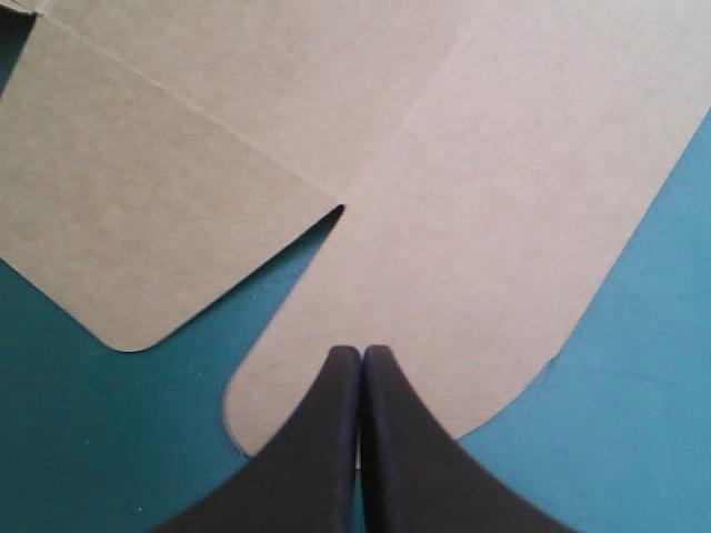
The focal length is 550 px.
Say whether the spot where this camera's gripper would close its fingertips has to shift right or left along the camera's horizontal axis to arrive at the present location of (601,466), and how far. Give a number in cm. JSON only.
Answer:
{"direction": "right", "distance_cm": 8.3}

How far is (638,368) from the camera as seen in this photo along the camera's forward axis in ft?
0.646

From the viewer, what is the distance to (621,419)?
193 mm

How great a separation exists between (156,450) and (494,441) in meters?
0.119

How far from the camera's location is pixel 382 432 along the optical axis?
8.4 cm

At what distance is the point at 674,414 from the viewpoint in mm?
192

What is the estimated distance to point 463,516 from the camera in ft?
0.203

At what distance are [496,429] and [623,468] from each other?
0.045 metres

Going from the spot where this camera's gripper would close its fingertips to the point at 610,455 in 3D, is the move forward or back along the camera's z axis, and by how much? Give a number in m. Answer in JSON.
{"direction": "forward", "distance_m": 0.069}

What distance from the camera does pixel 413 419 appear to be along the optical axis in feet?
0.288

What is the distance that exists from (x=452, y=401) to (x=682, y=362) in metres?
0.084

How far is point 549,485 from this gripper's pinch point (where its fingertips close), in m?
0.104

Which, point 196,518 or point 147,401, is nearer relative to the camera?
point 196,518

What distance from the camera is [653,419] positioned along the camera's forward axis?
193mm

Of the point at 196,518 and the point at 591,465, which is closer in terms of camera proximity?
the point at 196,518

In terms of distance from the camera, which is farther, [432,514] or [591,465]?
[591,465]

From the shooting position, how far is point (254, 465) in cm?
7.4

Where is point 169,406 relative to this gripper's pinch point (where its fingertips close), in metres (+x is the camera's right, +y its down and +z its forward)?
(-0.068, 0.028, 0.078)

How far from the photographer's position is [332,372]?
0.339 ft

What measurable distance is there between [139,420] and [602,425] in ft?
0.539

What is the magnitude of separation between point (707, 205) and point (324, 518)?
20.4 cm

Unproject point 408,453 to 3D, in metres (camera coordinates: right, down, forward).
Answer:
(0.008, 0.030, 0.078)

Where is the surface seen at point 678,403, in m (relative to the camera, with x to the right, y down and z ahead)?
(0.113, 0.057, 0.193)

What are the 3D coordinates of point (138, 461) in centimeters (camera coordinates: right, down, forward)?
(-7.6, 7.8, 19.5)

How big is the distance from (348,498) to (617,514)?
0.160 meters
